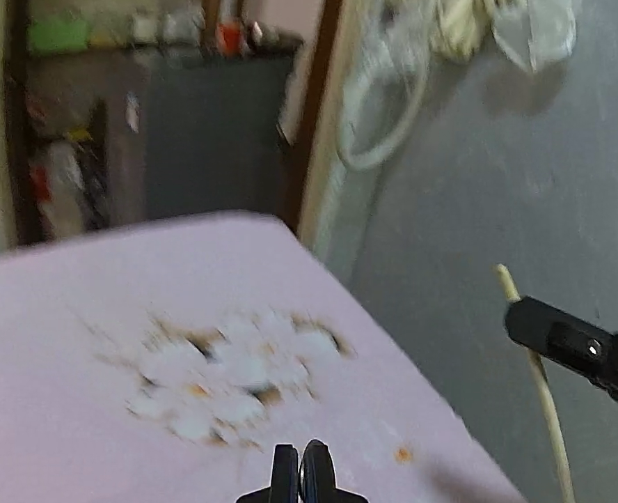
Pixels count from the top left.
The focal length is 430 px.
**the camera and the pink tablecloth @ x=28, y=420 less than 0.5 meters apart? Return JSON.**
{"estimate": true}

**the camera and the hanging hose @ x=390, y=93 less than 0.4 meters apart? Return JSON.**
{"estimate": false}

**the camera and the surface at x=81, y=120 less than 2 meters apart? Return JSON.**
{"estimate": true}

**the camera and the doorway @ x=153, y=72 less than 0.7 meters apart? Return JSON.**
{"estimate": false}

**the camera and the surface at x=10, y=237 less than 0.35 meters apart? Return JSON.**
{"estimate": false}

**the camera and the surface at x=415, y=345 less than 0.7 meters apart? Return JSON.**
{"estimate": false}

